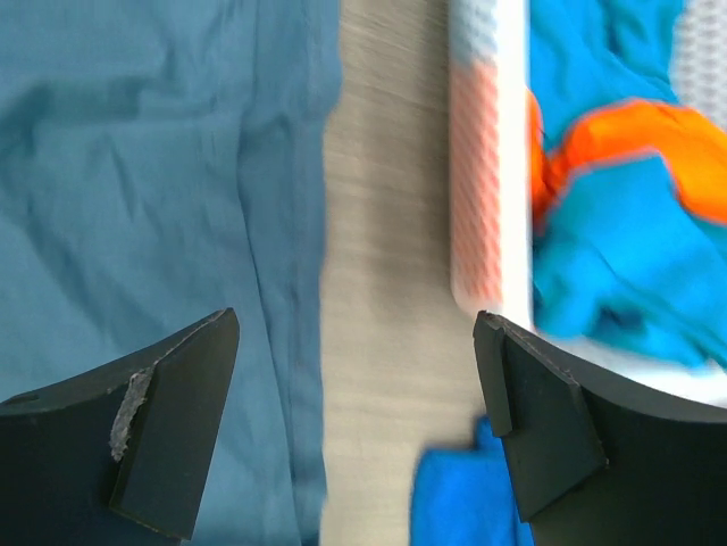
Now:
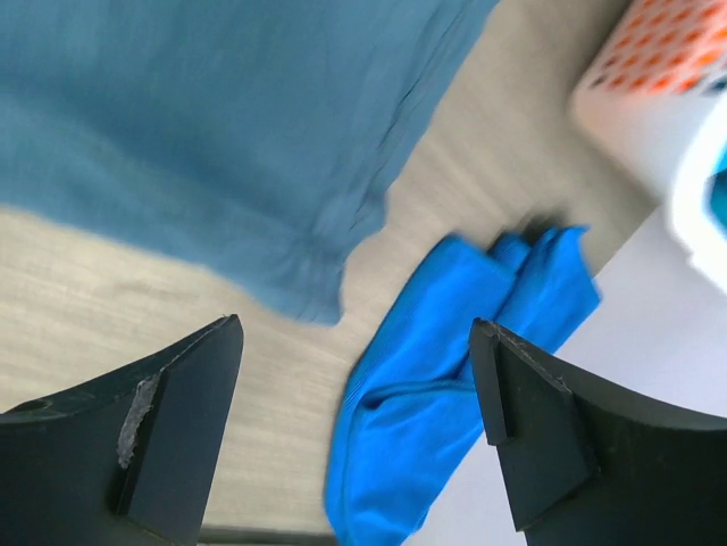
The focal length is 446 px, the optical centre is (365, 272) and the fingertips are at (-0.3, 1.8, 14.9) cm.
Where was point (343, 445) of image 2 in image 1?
out of view
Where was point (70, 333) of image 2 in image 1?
out of view
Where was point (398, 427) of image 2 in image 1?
out of view
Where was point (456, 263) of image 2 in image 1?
[442, 473]
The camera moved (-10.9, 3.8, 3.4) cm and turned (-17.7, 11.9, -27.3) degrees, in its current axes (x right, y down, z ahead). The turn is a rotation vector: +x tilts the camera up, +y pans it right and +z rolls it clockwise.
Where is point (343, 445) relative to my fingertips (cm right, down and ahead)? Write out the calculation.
In image 1: out of view, so can't triangulate
Estimated depth ≈ 31.0 cm
Right of the camera = (x − centre x) × depth / focal length = (343 − 365) × 31.0 / 446 = -1.5 cm
Down from the camera = (y − centre y) × depth / focal length = (445 − 272) × 31.0 / 446 = 12.0 cm
From the fingertips = (right, down, depth) − fingertips = (-1.5, 12.0, 31.0) − (-0.3, 1.8, 14.9) = (-1.2, 10.2, 16.1) cm
If I closed now, would that point be between the fingertips? no
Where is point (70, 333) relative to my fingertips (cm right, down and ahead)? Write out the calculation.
In image 1: out of view, so can't triangulate
Estimated depth ≈ 20.4 cm
Right of the camera = (x − centre x) × depth / focal length = (70 − 365) × 20.4 / 446 = -13.5 cm
Down from the camera = (y − centre y) × depth / focal length = (333 − 272) × 20.4 / 446 = 2.8 cm
From the fingertips = (right, down, depth) − fingertips = (-13.5, 2.8, 20.4) − (-0.3, 1.8, 14.9) = (-13.2, 1.0, 5.5) cm
If I closed now, would that point be between the fingertips? no
